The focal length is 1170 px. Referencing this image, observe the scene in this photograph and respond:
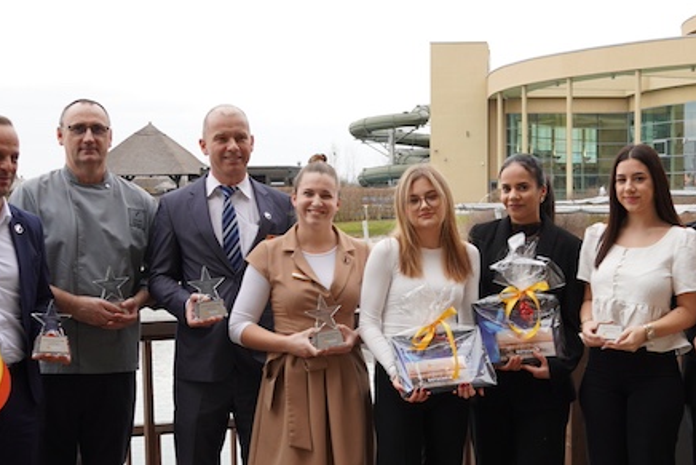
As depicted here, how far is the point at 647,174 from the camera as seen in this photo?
4176 millimetres

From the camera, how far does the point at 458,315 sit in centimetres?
421

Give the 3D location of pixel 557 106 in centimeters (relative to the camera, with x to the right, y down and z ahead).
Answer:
(774, -465, 4290)

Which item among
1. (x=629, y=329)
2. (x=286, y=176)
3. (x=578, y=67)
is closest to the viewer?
(x=629, y=329)

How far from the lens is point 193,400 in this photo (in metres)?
4.66

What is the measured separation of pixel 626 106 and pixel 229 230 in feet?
125

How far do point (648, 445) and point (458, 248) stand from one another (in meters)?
1.00

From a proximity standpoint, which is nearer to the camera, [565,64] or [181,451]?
[181,451]

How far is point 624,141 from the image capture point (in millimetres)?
40460

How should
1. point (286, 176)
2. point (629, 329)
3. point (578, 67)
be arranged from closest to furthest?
point (629, 329), point (286, 176), point (578, 67)

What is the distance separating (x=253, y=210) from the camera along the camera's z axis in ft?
15.8

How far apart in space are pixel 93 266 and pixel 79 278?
72 mm

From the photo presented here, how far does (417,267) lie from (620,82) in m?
37.8

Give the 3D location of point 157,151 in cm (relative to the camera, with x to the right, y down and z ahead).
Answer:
(-230, -98, 1466)

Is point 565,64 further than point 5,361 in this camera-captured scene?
Yes

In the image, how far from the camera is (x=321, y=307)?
13.7ft

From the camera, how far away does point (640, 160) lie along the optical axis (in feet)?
13.8

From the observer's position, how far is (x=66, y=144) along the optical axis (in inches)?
183

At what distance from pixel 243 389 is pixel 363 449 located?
664mm

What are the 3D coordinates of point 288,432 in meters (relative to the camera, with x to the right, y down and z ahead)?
(-0.21, 0.72, 4.21)

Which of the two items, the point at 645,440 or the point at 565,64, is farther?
the point at 565,64

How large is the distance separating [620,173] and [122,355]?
6.69 ft

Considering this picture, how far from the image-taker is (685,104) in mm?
37059
